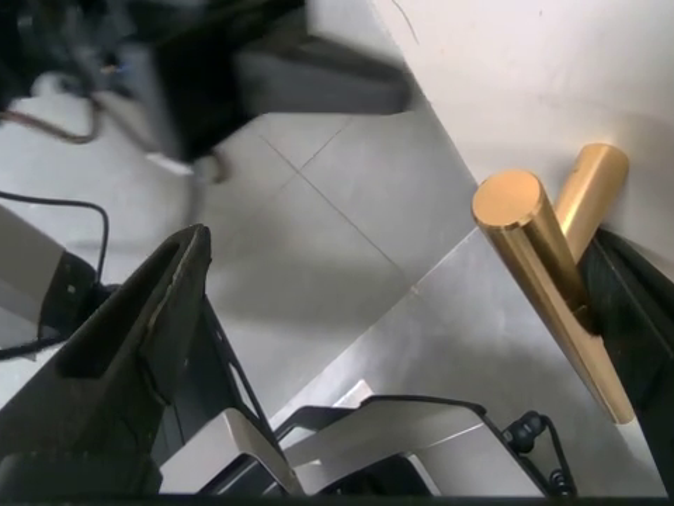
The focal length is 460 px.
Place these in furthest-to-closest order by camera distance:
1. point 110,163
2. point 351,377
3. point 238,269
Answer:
point 351,377
point 238,269
point 110,163

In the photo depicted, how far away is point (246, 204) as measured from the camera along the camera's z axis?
663 millimetres

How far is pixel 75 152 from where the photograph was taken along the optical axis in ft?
1.800

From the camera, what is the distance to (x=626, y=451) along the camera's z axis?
0.616m

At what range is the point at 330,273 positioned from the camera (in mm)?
809

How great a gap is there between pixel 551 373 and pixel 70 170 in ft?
2.402

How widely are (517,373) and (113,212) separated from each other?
2.146 feet

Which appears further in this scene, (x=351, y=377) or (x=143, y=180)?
(x=351, y=377)

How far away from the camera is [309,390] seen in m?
1.015

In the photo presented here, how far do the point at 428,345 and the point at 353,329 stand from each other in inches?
6.10

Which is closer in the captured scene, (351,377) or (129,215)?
(129,215)

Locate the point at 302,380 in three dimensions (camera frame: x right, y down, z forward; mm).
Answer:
(-73, 271, 992)

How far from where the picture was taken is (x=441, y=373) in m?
0.836

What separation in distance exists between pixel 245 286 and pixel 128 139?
0.295 meters

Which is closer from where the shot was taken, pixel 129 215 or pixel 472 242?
pixel 129 215

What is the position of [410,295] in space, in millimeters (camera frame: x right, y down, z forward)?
(148, 86, 926)

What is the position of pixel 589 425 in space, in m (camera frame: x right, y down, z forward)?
(0.365, 0.250, 0.655)

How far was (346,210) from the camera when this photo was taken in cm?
72.8

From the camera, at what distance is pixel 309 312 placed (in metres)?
0.857

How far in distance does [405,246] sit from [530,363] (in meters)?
0.286

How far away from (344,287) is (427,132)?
31.4 centimetres

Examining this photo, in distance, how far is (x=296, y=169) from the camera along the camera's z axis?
651 millimetres

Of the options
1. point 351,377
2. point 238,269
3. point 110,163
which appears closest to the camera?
point 110,163
